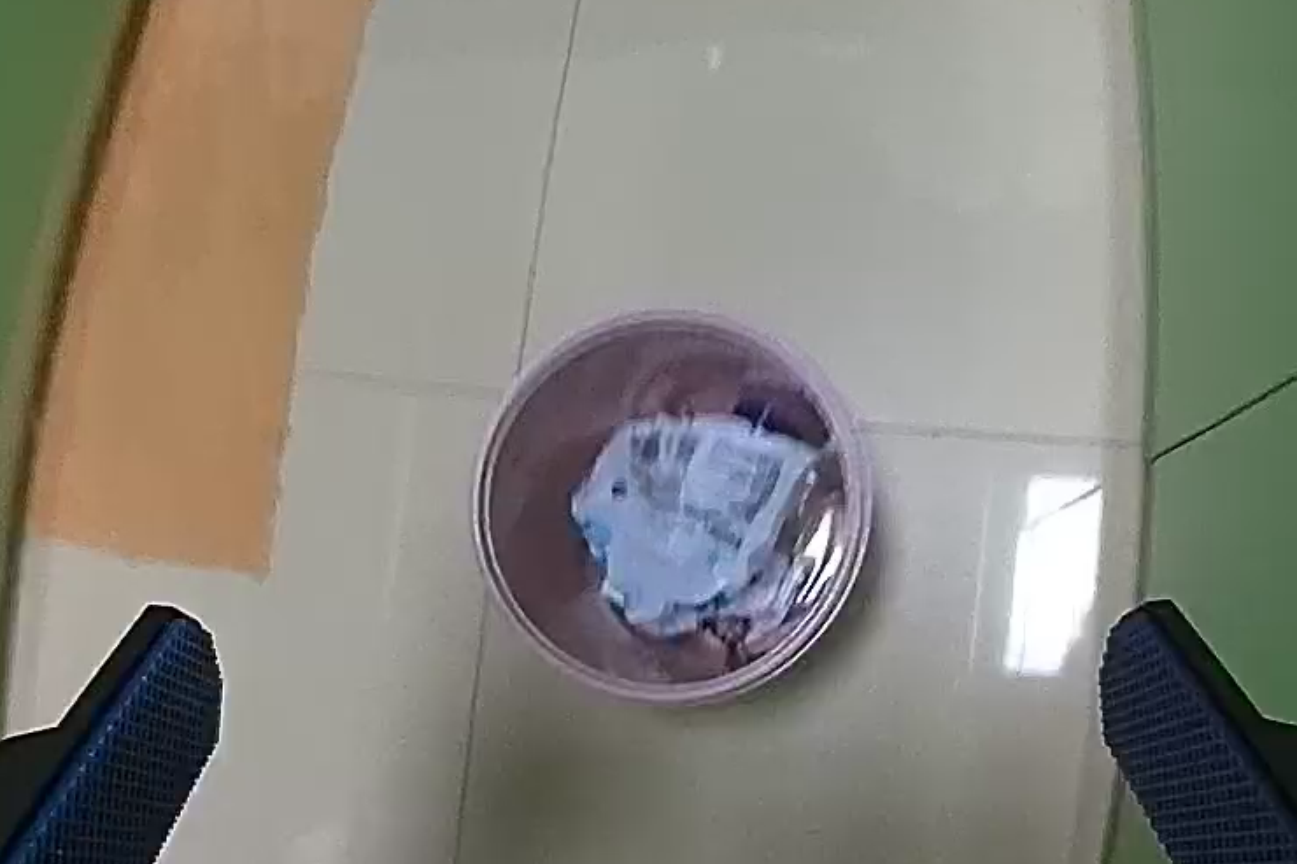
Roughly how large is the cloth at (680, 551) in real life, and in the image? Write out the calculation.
Actual span ≈ 13.9 cm
Edges: (664, 637), (707, 416)
Apparent span = √((707 − 664)² + (637 − 416)²) = 225 px
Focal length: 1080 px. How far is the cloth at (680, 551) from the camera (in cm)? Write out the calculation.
Distance = focal length × actual span / apparent span = 1080 × 13.9 / 225 = 66.7 cm
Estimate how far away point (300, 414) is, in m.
0.838
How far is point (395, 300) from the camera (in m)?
0.847
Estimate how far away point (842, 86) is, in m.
0.819
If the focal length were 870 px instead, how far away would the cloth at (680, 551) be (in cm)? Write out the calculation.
Distance = focal length × actual span / apparent span = 870 × 13.9 / 225 = 53.7 cm
